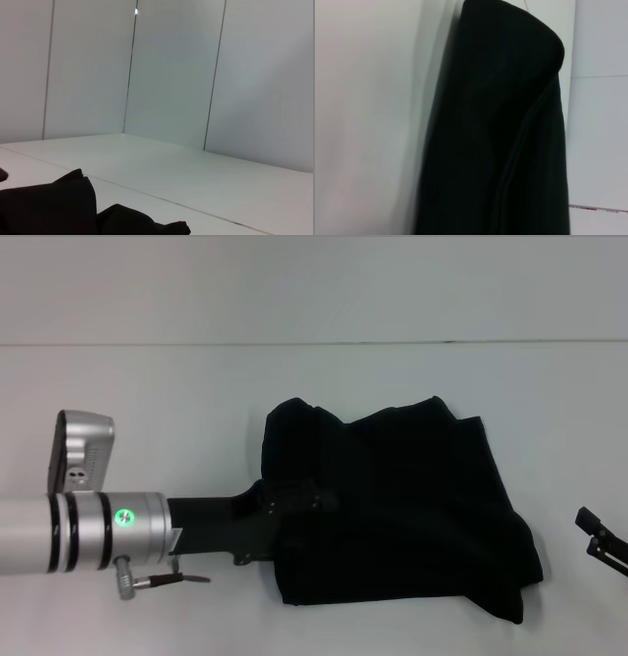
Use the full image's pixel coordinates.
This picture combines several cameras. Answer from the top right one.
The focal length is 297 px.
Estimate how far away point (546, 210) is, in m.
0.197
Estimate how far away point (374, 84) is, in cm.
14.8
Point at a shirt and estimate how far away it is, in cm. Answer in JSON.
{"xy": [501, 132], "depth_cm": 20.0}
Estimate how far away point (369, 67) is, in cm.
14.4
